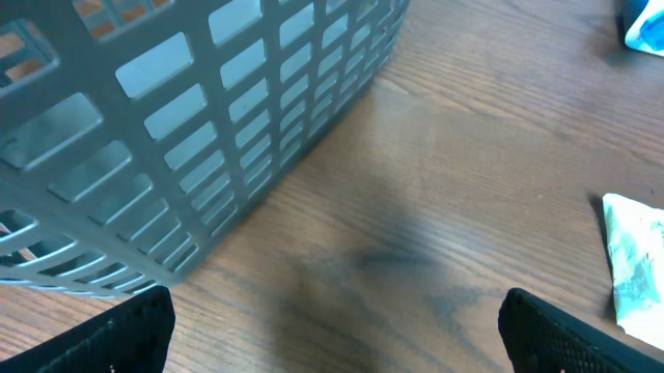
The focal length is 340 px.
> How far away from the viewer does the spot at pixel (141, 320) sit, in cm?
8.2 cm.
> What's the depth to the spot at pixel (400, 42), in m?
0.418 m.
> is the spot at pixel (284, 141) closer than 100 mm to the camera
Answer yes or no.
No.
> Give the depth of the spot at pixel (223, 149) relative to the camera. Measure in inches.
7.1 in.
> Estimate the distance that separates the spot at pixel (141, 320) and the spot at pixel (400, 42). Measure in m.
0.418 m.
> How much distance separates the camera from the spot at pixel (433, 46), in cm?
41.9 cm.
